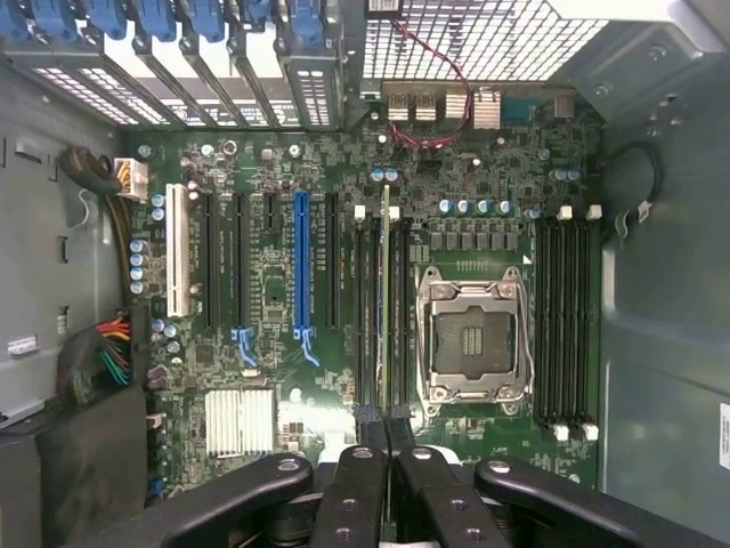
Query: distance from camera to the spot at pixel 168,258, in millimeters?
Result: 287 mm
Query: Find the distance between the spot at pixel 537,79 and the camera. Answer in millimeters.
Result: 267 mm
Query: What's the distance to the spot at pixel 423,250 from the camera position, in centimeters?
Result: 30.7 cm
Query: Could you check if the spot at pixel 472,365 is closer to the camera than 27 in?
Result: Yes
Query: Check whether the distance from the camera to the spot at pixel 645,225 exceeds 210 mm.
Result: Yes
